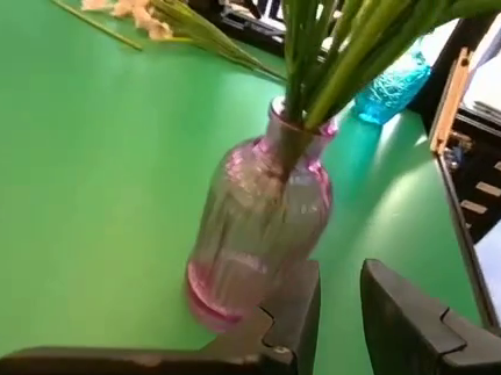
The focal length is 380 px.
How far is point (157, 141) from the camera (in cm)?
32.8
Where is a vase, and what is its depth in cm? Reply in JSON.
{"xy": [269, 204], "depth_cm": 15.1}
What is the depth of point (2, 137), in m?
0.27
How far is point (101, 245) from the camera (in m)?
0.23
